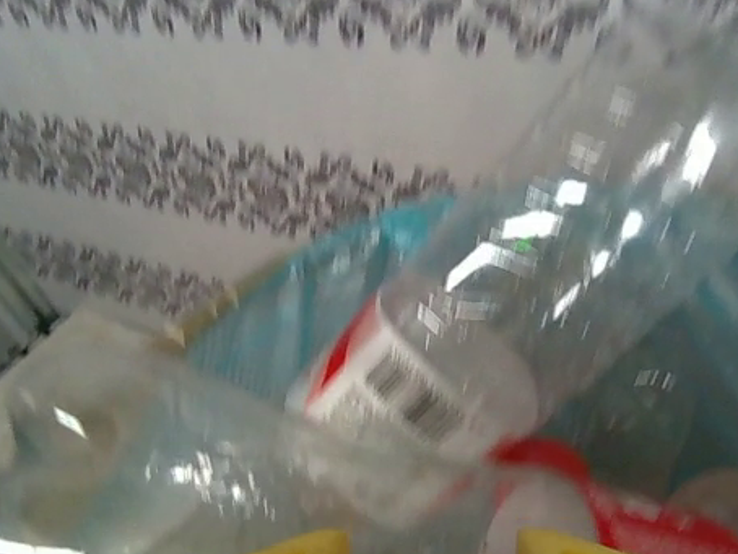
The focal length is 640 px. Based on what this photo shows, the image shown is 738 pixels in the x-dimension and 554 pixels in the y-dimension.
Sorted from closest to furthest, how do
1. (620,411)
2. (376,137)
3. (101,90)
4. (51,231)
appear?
(620,411), (376,137), (101,90), (51,231)

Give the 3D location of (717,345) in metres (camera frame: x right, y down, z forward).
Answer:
(0.118, 0.023, 0.205)

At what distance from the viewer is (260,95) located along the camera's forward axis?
361 millimetres

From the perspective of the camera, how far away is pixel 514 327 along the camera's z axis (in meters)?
0.173

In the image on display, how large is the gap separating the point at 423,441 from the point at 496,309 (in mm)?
41

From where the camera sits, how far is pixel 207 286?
21.00 inches

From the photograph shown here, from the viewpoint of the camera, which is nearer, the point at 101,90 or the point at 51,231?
the point at 101,90

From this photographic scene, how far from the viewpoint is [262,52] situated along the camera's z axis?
1.115 ft

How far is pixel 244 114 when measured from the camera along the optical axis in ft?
1.236

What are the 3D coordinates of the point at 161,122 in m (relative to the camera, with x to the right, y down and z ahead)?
(-0.129, -0.096, 0.420)

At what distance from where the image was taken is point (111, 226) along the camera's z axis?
545 millimetres

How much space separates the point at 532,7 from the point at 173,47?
0.209m

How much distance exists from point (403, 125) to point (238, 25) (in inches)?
3.86

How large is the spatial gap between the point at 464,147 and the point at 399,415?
0.179 metres

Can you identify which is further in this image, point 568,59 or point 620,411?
point 568,59

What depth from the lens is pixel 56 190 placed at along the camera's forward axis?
0.550m

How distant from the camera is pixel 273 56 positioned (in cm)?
33.8

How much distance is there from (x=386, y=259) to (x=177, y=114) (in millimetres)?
232

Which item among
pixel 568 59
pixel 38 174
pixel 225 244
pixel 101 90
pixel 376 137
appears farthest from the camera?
pixel 38 174

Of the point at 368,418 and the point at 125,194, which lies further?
the point at 125,194

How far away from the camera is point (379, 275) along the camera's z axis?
9.18 inches

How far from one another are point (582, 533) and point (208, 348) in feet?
0.435

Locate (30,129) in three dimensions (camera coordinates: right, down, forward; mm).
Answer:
(-250, -109, 503)
